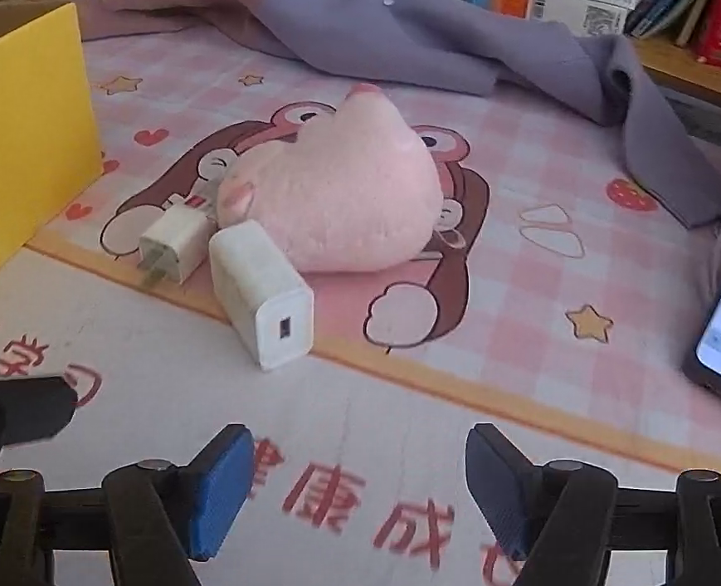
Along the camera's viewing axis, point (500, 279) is 33 cm out.
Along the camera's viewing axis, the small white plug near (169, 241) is 29 cm out.
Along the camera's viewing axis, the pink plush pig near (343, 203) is 28 cm out.
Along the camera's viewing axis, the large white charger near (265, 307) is 25 cm out.
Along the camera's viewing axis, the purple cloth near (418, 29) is 47 cm out.
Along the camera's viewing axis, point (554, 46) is 45 cm out.
